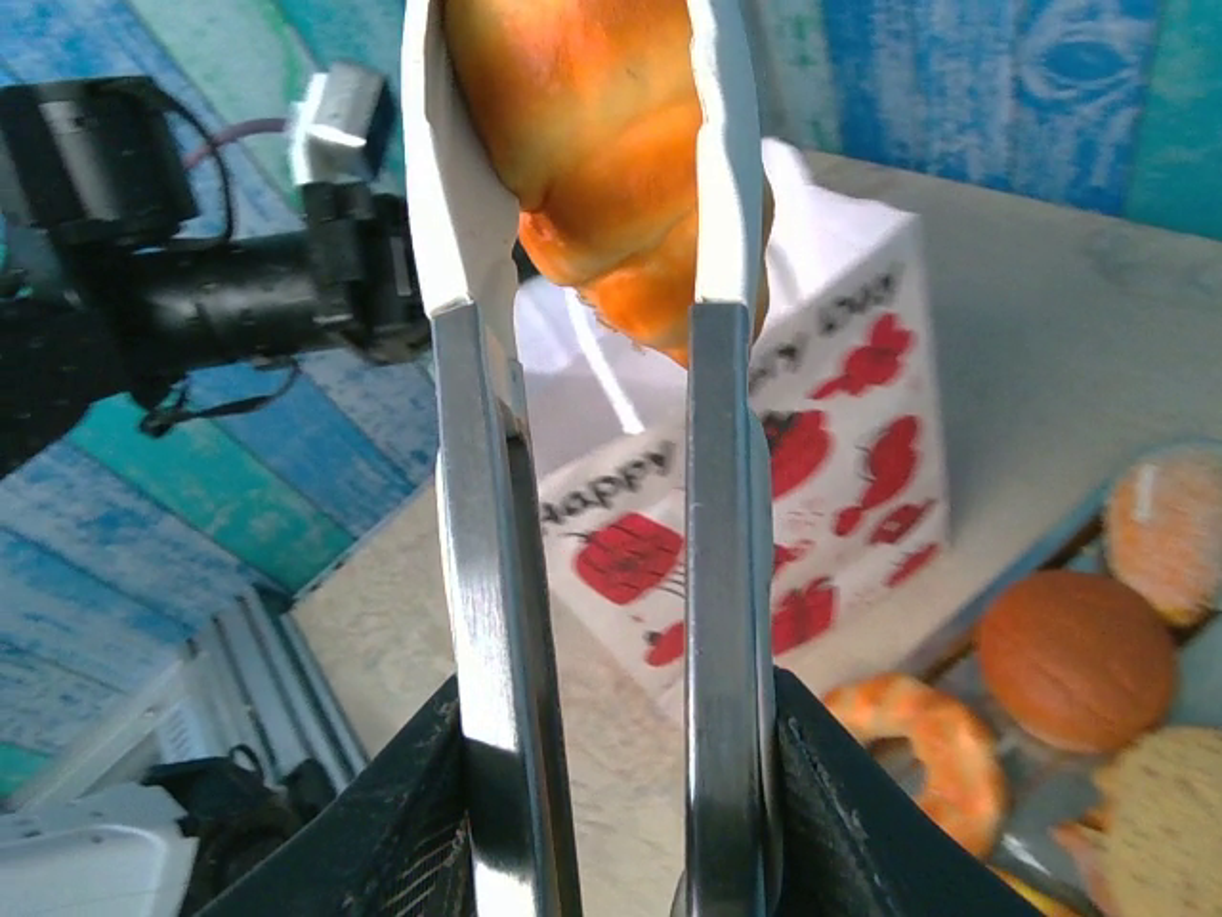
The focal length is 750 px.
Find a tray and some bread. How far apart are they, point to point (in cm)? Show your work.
Tray: pixel (1051, 782), depth: about 38.7 cm
Bread: pixel (1075, 650), depth: about 37.6 cm
Difference across the image: about 7.2 cm
Depth difference = 38.7 - 37.6 = 1.1 cm
Distance = sqrt(difference across the image^2 + depth difference^2) = sqrt(7.2^2 + 1.1^2) = 7.3 cm
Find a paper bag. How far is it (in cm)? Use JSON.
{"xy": [842, 358], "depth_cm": 33.2}
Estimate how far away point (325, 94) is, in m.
0.329
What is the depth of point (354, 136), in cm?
32.7
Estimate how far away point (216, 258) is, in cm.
33.0
